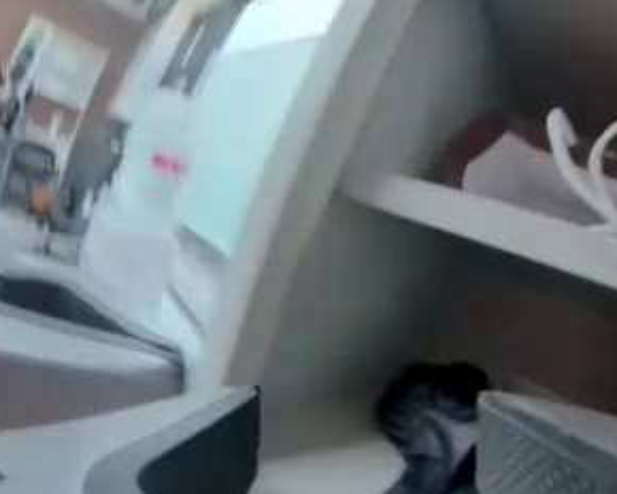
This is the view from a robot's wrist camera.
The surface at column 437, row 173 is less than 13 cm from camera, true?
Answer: no
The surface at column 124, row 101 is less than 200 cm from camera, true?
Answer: no
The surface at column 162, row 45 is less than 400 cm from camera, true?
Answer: yes
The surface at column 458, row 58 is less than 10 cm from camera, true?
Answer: no
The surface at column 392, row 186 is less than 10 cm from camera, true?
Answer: no
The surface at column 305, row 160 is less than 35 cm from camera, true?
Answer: yes
